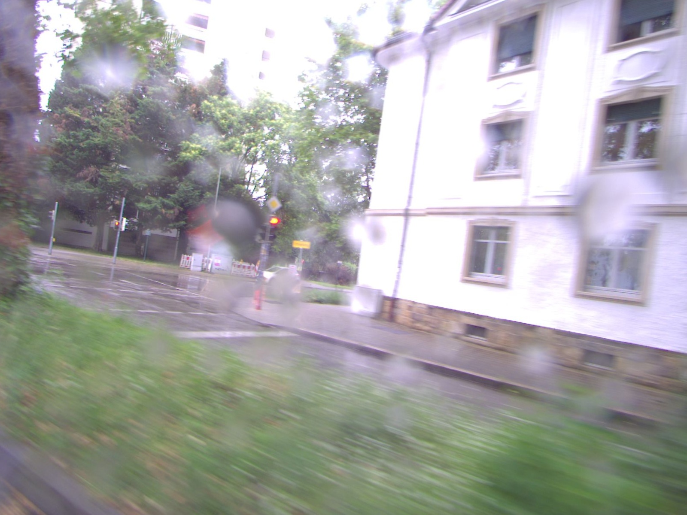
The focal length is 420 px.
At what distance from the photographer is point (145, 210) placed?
1244 inches

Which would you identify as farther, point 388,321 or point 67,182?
point 67,182

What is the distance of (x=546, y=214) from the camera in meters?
11.4

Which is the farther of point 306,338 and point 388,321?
point 388,321

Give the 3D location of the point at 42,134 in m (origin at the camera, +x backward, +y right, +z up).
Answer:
(-5.86, -4.23, 1.67)

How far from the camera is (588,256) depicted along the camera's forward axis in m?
10.7

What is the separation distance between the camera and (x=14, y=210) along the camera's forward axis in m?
5.74

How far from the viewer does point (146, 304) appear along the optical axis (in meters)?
11.3

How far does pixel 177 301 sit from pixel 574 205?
11645 millimetres

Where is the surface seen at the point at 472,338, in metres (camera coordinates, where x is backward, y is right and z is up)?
(-12.45, 3.74, -2.28)

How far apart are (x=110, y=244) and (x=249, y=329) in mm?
44283

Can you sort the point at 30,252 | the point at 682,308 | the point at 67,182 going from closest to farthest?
the point at 30,252 → the point at 682,308 → the point at 67,182

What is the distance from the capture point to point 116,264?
28604 mm

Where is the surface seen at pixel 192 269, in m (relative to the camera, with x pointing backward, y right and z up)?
(-32.96, -11.93, -0.92)

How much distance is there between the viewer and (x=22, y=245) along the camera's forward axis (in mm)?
5890

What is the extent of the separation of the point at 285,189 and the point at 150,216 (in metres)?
12.5

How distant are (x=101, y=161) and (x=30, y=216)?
31148 mm

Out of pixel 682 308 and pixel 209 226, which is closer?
pixel 682 308

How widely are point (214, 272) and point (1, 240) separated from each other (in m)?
29.0

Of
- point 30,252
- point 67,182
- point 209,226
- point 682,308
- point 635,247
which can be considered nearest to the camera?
point 30,252

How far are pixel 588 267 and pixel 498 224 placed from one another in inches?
101

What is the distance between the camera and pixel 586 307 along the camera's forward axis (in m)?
10.5

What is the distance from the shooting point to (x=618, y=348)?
32.2 ft
